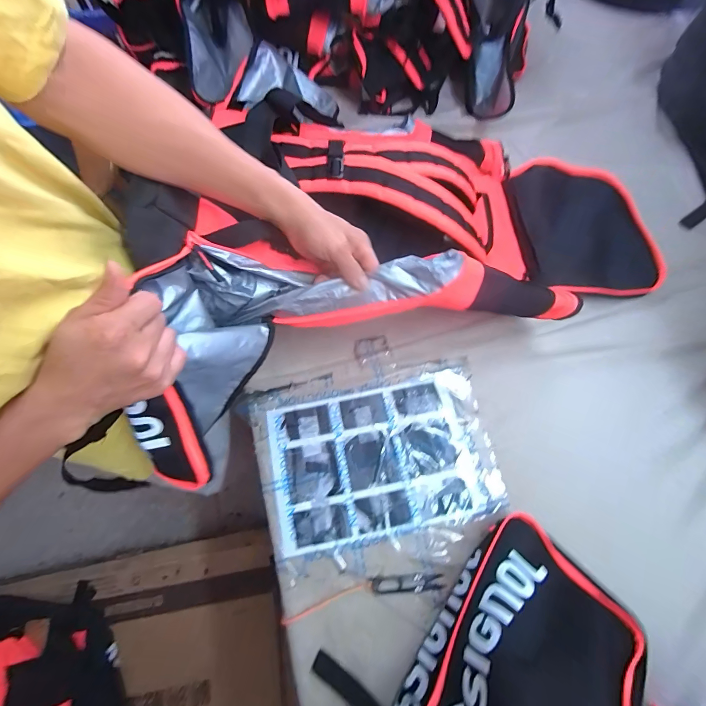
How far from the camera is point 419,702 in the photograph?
0.408 meters

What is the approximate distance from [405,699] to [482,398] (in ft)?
1.313

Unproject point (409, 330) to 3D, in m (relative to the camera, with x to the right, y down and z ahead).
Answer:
(0.098, -0.039, 0.597)

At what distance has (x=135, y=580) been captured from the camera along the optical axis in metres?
1.008

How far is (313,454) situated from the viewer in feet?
1.744

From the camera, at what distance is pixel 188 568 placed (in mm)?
1022

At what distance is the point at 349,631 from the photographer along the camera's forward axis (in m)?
0.454

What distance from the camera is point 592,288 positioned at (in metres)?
0.576

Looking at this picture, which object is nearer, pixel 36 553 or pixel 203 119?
pixel 203 119

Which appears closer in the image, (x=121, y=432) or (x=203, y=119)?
(x=203, y=119)

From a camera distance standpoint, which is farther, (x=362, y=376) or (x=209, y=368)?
(x=362, y=376)

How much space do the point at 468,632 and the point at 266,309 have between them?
44.0 cm

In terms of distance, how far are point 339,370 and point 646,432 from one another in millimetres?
493

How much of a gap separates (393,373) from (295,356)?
0.547 ft

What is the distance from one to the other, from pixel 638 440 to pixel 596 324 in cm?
19.2

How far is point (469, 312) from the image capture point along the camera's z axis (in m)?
0.598

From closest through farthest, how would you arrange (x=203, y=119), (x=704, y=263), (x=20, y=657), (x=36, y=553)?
(x=203, y=119) < (x=704, y=263) < (x=20, y=657) < (x=36, y=553)

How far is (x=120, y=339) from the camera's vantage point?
277 millimetres

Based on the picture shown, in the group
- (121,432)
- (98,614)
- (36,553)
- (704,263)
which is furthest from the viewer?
(36,553)

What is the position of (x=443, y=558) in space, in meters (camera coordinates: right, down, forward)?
(0.127, 0.286, 0.483)

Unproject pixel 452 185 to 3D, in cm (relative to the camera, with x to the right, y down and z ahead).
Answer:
(16.1, -27.1, 56.2)

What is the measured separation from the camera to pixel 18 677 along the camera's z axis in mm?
810

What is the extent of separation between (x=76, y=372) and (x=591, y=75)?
117.8 cm
